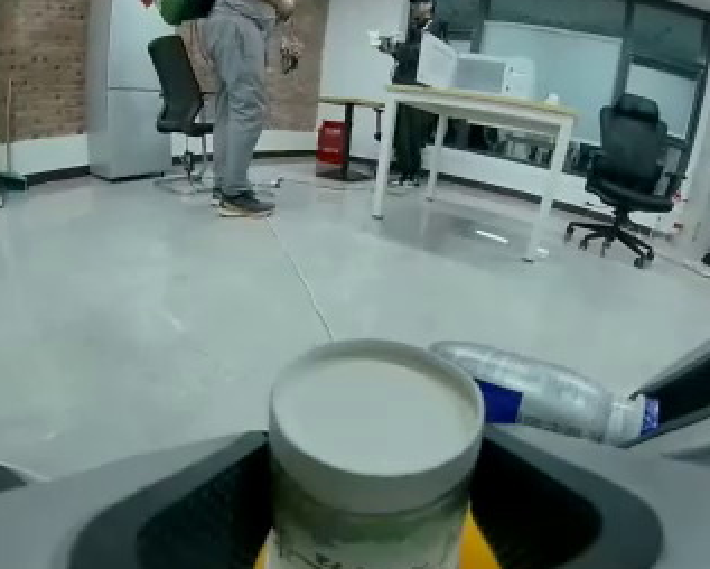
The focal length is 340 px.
The estimated depth of the surface at (525, 207) from the camera is 3.0 m.
The real-world distance between the surface at (480, 166) and the surface at (370, 198) is approximately 1.9 m.
The distance from the camera to the surface at (390, 104) comes out to 1.6 m.
Comparing how far the surface at (370, 198) and the surface at (189, 249) are from the camera, the nearer is the surface at (189, 249).
For the surface at (343, 236) versus the surface at (480, 166), closer to the camera is the surface at (343, 236).
The distance from the camera to the surface at (576, 28) comes out to 2.7 m.
The straight-line distance between the surface at (390, 104) and the surface at (189, 249) is 1.2 m.
